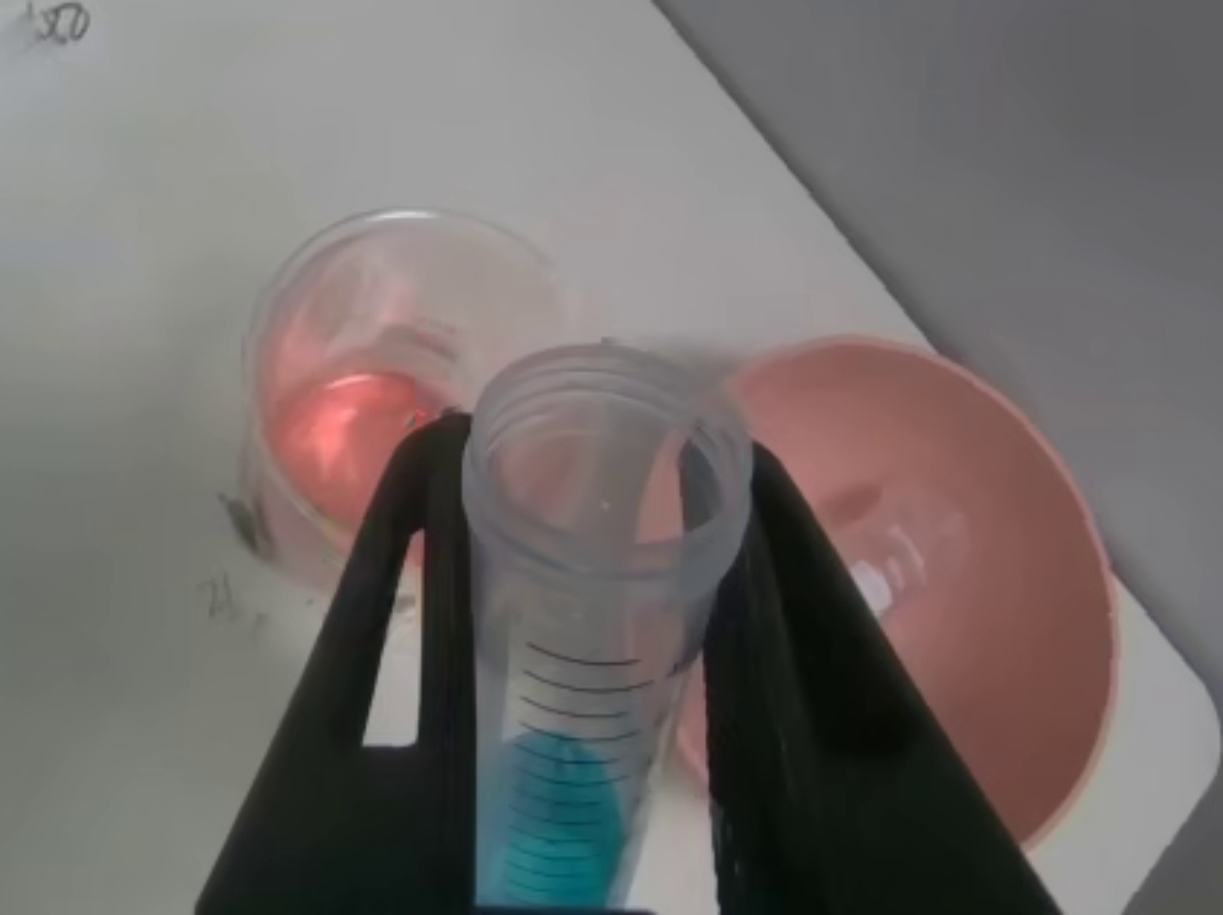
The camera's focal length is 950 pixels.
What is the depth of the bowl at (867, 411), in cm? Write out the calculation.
True size ~ 13.7 cm
Opposite edges: (838, 341), (1100, 746)
Size in pixels = sqrt((1100 - 838)**2 + (746 - 341)**2) = 482 px
Distance from the camera = focal length * true size / size in pixels = 950 * 13.7 / 482 = 27.0 cm
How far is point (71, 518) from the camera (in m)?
0.274
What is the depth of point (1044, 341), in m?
0.332
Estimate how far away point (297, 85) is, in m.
0.322
